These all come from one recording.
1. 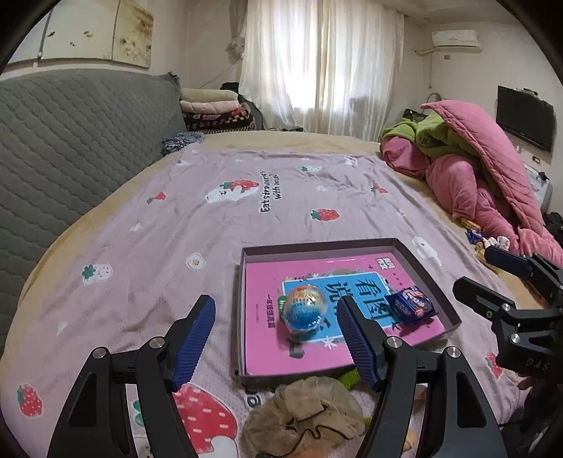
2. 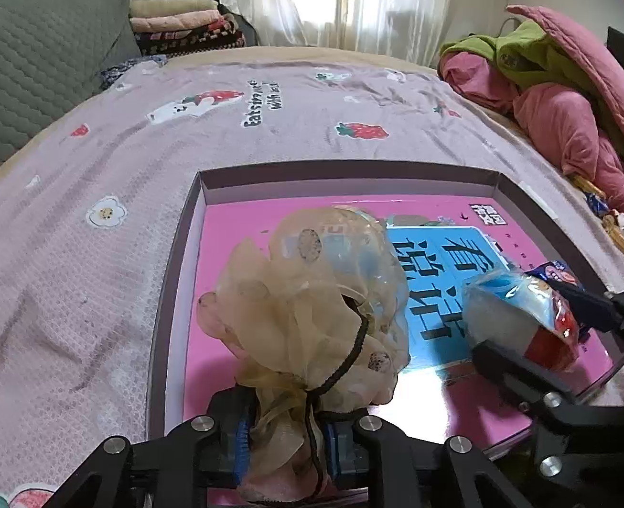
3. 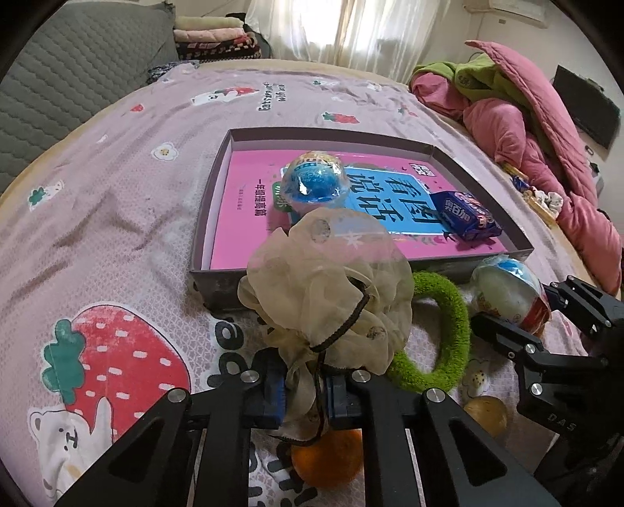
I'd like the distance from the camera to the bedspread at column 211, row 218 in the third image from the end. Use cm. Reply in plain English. It's 47.4 cm away.
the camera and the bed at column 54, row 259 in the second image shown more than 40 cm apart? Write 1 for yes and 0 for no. 0
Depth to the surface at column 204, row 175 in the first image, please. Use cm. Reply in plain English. Close to 68.3 cm.
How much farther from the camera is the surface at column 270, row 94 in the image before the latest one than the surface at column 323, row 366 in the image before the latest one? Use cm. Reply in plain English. 37.4 cm more distance.
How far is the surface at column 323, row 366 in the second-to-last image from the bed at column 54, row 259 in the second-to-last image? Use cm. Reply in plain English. approx 21.6 cm
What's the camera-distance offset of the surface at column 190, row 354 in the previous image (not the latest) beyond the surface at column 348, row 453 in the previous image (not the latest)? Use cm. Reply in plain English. Around 6.5 cm, I think.
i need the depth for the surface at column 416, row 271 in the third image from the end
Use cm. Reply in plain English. About 32.9 cm.
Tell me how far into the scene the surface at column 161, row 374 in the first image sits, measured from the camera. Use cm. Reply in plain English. Its depth is about 5.7 cm.
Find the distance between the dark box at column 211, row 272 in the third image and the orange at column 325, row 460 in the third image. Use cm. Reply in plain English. That's roughly 10.4 cm.
